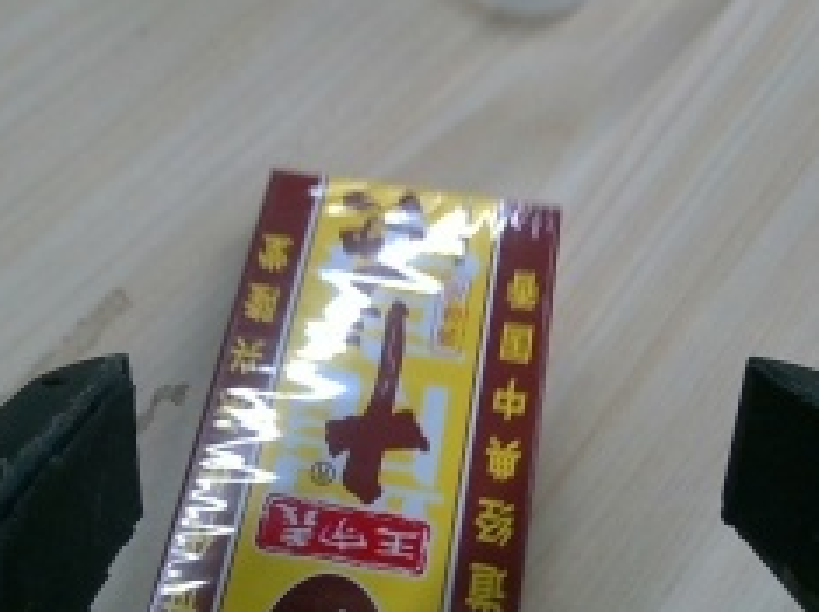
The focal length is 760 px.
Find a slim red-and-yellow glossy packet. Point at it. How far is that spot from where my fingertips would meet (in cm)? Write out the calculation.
Where the fingertips would meet: at (432, 400), depth ≈ 11.4 cm
Slim red-and-yellow glossy packet: at (362, 508), depth ≈ 12.5 cm
Forward = object depth - fingertip depth = 12.5 - 11.4 = 1.1 cm
Right of the fingertips ≈ -1.0 cm
Down from the fingertips ≈ 1.9 cm
Distance = sqrt(forward^2 + right^2 + down^2) = sqrt(1.1^2 + (-1.0)^2 + 1.9^2) = 2.4 cm
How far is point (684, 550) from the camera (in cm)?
14.7
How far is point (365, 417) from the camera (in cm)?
13.2
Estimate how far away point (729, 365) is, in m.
0.161
